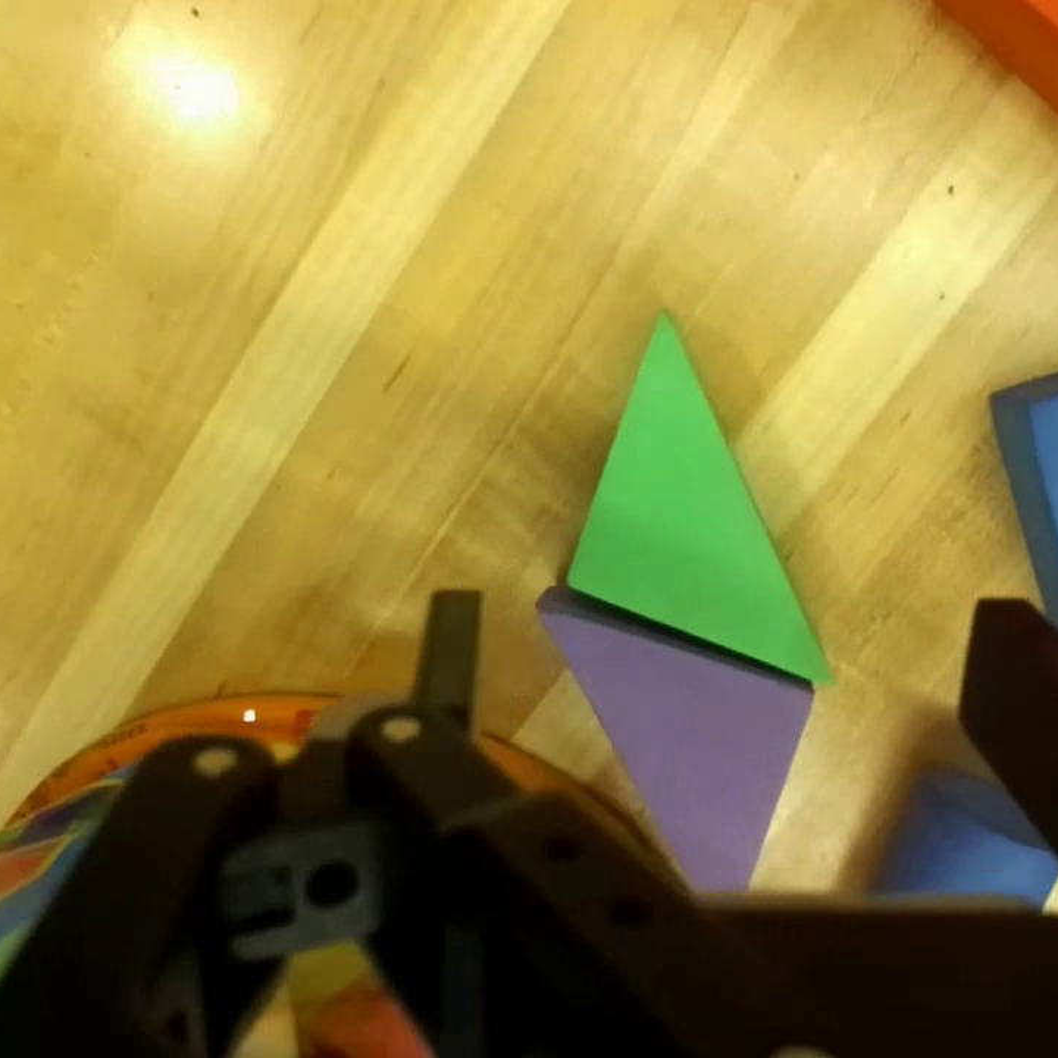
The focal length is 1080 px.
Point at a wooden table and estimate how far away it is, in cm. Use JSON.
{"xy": [300, 294], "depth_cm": 31.7}
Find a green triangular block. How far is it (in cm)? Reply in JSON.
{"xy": [692, 535], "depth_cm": 28.3}
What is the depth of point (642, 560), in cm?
28.6
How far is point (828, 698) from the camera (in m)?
0.31
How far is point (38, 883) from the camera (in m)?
0.24
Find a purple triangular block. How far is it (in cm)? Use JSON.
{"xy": [701, 750], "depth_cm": 29.1}
